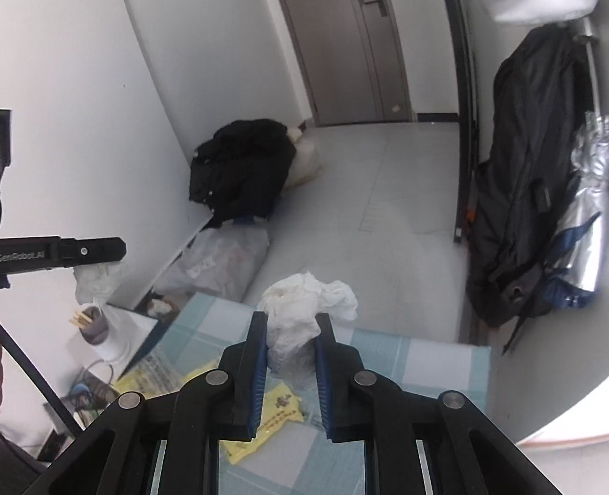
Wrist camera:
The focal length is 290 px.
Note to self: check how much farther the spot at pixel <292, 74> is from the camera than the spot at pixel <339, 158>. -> I'd say 0.33m.
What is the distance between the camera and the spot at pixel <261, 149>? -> Looks like 1.12m.
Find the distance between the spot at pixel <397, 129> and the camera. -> The camera is 1.97m from the spot at pixel <397, 129>.
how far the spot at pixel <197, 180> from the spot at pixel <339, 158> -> approx 0.97m
